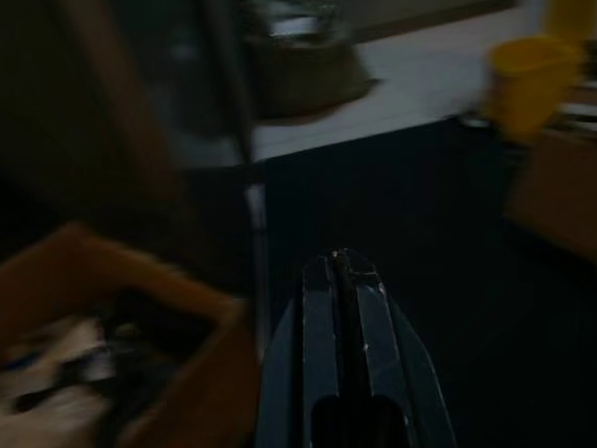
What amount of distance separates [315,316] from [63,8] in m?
0.570

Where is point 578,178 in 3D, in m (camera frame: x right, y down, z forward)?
(0.608, -0.099, 0.924)

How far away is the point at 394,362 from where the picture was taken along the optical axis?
0.073 m

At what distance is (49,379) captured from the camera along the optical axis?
1.480 feet

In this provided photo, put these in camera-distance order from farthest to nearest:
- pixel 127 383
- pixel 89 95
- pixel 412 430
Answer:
pixel 89 95
pixel 127 383
pixel 412 430

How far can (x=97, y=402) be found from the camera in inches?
16.34

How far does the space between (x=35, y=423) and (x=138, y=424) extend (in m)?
0.152

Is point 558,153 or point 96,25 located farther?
point 558,153

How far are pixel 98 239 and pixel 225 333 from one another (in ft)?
0.822

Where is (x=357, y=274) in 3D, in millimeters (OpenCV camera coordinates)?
(12, 10, 90)

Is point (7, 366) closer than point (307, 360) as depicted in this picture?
No

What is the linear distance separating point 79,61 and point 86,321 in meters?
0.324

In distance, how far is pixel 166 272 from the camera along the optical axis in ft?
1.590

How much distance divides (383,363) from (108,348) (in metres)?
0.475

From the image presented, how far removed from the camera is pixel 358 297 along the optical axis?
0.084m

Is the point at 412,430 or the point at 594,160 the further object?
the point at 594,160

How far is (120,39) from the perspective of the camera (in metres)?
0.535

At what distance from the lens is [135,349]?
0.488 metres

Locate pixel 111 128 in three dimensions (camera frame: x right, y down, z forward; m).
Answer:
(-0.264, -0.136, 0.610)

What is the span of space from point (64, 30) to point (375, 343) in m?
0.590

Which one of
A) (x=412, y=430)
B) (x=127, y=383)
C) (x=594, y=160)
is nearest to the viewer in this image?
(x=412, y=430)

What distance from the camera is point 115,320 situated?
524 millimetres

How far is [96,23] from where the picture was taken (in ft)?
1.691
